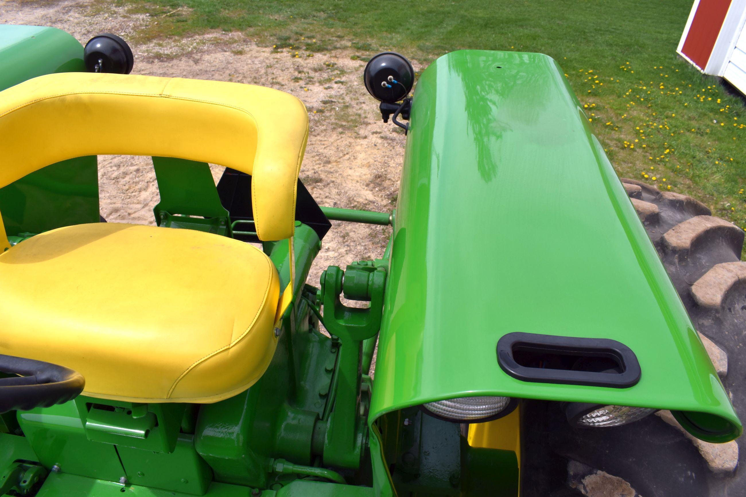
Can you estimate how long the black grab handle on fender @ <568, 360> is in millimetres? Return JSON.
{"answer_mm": 195}
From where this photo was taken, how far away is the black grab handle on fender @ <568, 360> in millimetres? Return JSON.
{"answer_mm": 1051}
